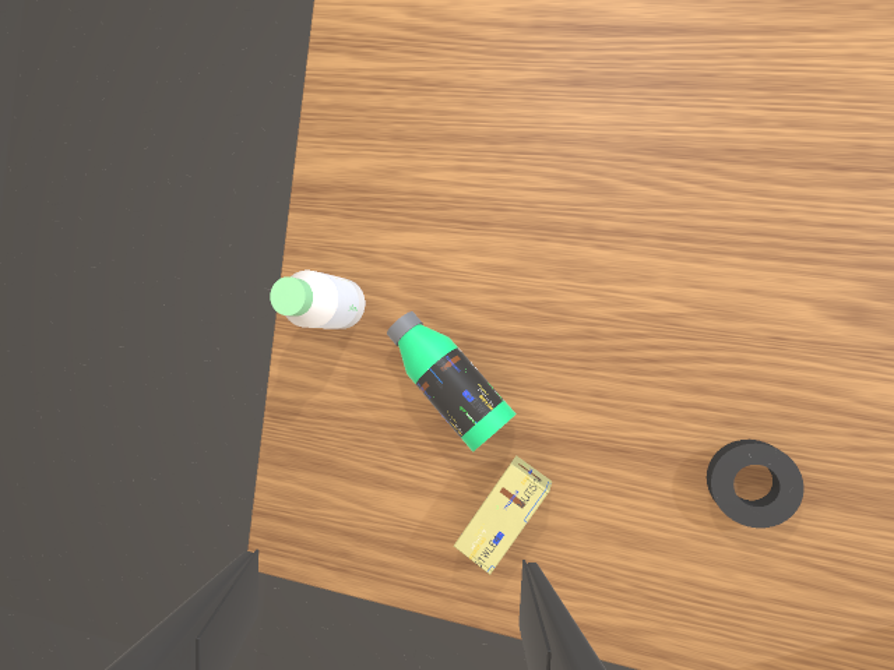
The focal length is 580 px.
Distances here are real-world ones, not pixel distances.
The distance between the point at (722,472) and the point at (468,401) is 8.0 inches.
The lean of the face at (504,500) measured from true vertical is 90°.
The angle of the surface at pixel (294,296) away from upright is 90°.
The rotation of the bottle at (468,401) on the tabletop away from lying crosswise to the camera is 48°.
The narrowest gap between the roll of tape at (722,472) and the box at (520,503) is 4.8 inches.
